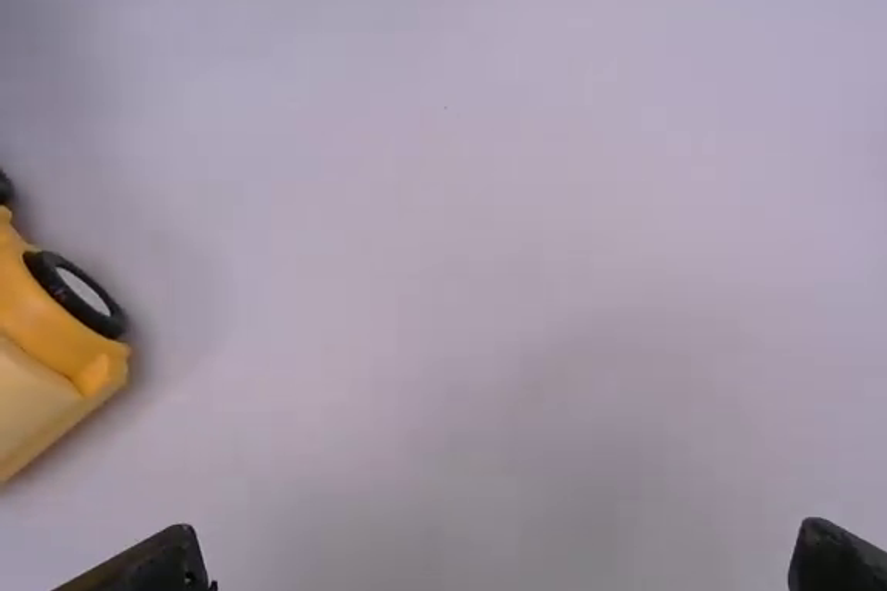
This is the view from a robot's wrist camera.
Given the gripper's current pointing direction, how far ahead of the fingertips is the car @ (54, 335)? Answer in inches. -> About 1.9 inches, forward only.
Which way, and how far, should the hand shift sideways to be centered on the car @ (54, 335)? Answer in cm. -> Approximately 9.9 centimetres left.
